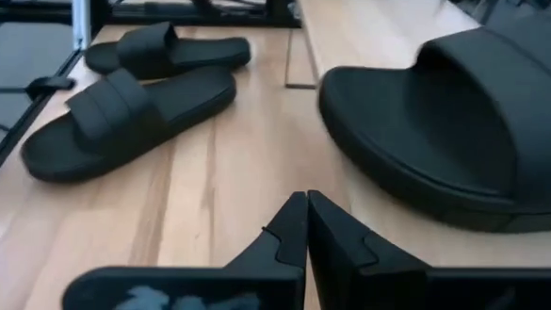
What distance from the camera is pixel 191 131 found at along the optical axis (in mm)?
387

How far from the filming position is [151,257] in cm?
26.6

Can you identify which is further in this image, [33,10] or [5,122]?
[33,10]

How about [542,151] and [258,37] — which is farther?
[258,37]

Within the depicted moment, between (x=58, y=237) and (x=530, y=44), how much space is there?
0.371 m

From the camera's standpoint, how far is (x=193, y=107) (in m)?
0.385

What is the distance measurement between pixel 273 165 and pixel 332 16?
175mm

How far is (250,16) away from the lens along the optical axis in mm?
624

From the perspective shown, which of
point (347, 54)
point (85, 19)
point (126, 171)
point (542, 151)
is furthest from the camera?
point (85, 19)

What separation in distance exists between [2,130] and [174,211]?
239 mm

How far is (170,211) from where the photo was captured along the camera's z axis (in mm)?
300

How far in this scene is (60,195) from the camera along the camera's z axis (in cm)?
30.5

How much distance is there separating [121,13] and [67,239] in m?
0.495

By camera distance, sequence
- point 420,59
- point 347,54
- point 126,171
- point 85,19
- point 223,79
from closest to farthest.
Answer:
point 420,59 → point 347,54 → point 126,171 → point 223,79 → point 85,19

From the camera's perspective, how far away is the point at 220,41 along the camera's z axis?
503 millimetres

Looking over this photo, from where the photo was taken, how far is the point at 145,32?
1.468 ft

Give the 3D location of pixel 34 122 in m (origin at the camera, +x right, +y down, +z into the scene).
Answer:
(-0.306, -0.042, 0.382)

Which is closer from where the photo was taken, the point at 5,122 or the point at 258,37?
the point at 5,122

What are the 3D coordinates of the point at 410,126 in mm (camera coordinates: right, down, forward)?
(74, -16, 167)

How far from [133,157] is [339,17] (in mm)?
275

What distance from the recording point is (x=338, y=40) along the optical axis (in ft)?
0.926

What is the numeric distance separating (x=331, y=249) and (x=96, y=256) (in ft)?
0.860

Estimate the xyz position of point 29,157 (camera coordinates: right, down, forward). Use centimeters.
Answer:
(-24.3, 0.3, 29.8)
